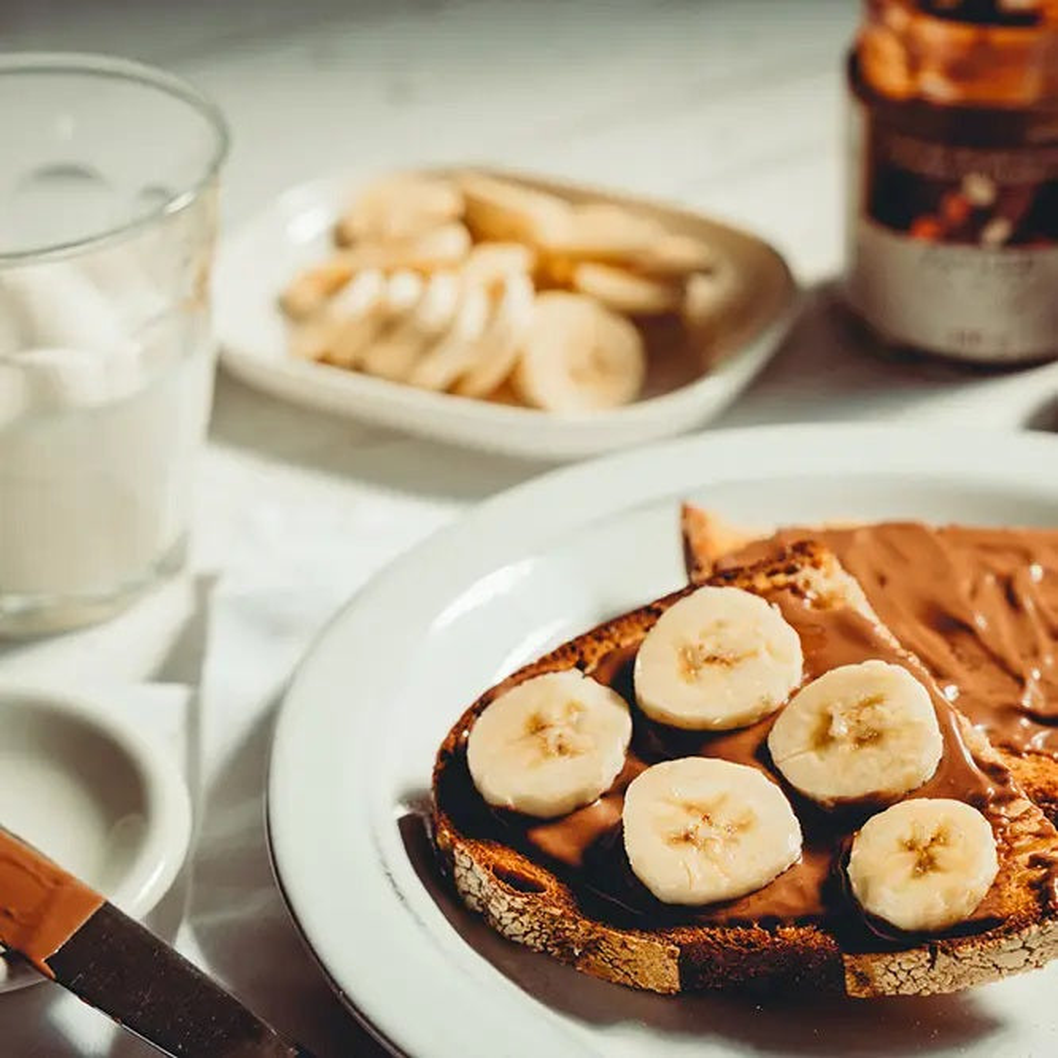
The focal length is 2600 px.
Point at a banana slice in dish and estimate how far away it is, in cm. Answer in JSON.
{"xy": [579, 356], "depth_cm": 64.7}
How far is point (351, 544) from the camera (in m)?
0.608
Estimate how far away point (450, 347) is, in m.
0.631
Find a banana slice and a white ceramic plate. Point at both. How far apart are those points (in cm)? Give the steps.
Banana slice: at (858, 734), depth ≈ 48.4 cm
White ceramic plate: at (458, 415), depth ≈ 61.8 cm
Difference in the image plane ≈ 10.2 cm
Depth difference = 61.8 - 48.4 = 13.4 cm
Total distance = √(difference in the image plane² + depth difference²) = √(10.2² + 13.4²) = 16.8 cm
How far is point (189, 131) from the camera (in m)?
0.600
